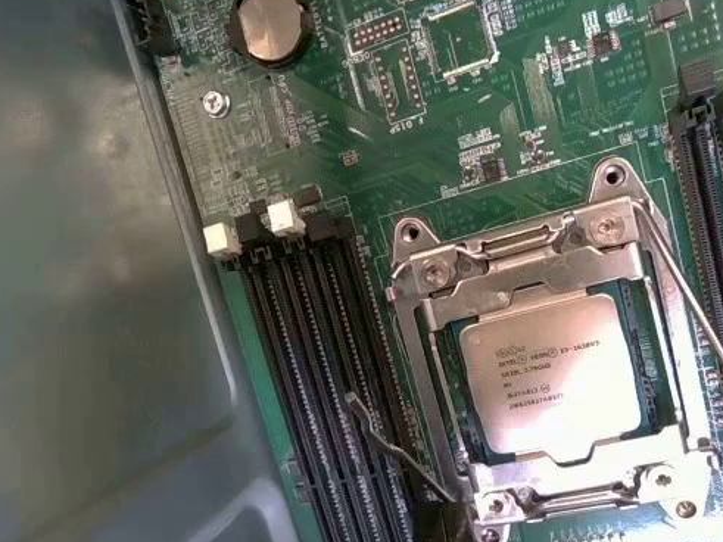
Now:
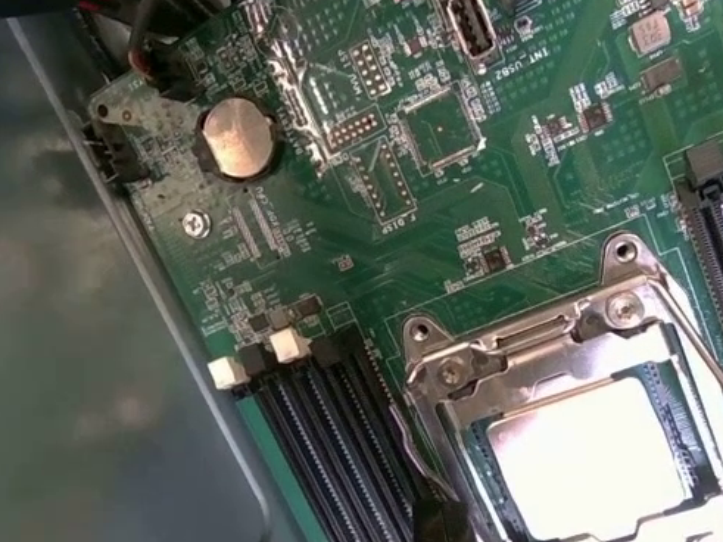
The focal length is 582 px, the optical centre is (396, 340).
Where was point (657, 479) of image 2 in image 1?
[616, 401]
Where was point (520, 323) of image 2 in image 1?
[506, 231]
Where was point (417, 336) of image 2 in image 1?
[407, 238]
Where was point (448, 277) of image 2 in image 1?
[445, 182]
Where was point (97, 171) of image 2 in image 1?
[132, 35]
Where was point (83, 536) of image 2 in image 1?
[56, 333]
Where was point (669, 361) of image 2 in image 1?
[641, 282]
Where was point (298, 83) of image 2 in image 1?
out of view
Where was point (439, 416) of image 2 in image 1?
[417, 315]
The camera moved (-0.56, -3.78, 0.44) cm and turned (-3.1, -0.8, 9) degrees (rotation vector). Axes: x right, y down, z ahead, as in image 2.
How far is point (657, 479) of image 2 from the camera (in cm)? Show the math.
Same point in image 1: (616, 401)
Lens distortion: small
Corrected for the turn = (616, 401) rotated by (3.1, 0.8, -9) degrees = (629, 334)
Parallax in y = 334 - 479 = -145 px
Pixels from centre = 334 - 340 = -6 px
Depth = (focal length * move down - pixels from centre * move ahead) / parallax = (582 * (-3.78) - (-6) * 0.44) / (-145) = (-2199.96 - (-2.64)) / (-145) = -2197.32 / (-145) = 15.2 cm
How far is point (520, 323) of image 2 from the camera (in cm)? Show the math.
Same point in image 1: (506, 231)
Lens distortion: small
Corrected for the turn = (506, 231) rotated by (3.1, 0.8, -9) degrees = (495, 181)
Parallax in y = 181 - 323 = -142 px
Pixels from centre = 181 - 340 = -159 px
Depth = (focal length * move down - pixels from centre * move ahead) / parallax = (582 * (-3.78) - (-159) * 0.44) / (-142) = (-2199.96 - (-69.96)) / (-142) = -2130 / (-142) = 15.0 cm
